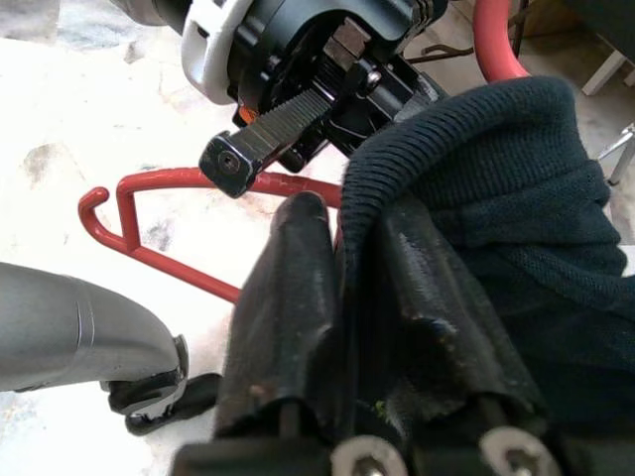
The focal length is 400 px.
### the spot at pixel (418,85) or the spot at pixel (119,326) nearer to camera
spot at pixel (418,85)

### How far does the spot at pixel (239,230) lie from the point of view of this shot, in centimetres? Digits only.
83.4

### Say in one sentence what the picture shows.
A gripper pinches dark ribbed fabric near a red hanger-like object and other robotic parts, over a pale mottled surface.

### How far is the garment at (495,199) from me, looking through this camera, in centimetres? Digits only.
8.9

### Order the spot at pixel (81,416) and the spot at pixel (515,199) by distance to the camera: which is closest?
spot at pixel (515,199)

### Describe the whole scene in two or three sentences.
Dark gripper fingers hold a fold of dark, ribbed fabric in the foreground. Behind them are a red hanger-like frame, a black mechanical gripper and a silver-grey rounded arm segment. The pale surface behind them has a mottled, marble-like look.

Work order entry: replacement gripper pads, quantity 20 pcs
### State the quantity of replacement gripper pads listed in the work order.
20 pcs

